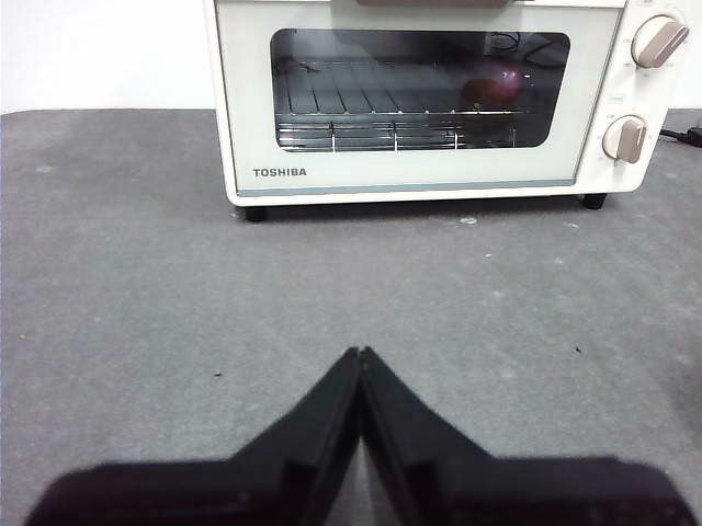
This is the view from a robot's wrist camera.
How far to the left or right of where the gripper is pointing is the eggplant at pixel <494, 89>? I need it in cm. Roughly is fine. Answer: 10 cm to the right
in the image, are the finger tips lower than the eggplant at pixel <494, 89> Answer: Yes
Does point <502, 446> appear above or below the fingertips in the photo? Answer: Below
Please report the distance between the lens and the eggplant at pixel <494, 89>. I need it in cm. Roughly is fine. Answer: 38 cm
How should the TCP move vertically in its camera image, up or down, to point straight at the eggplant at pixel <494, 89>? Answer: Up
